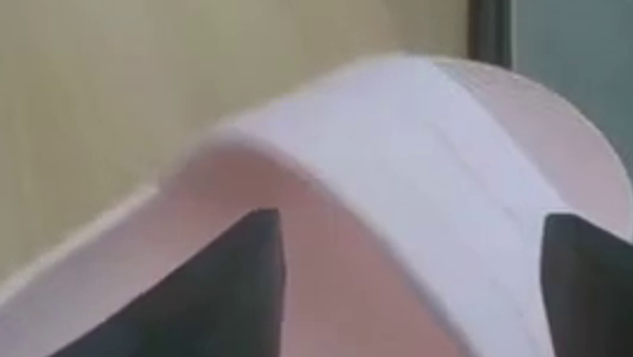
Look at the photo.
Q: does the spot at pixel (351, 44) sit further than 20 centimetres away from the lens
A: yes
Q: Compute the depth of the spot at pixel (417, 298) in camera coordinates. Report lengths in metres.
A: roughly 0.150 metres
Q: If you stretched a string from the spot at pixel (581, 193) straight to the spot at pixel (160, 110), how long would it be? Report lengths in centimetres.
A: roughly 11.8 centimetres
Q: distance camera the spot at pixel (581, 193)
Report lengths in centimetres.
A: roughly 21.3 centimetres
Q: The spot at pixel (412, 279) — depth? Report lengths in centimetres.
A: roughly 15.0 centimetres
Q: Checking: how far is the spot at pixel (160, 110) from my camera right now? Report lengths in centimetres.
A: roughly 20.8 centimetres
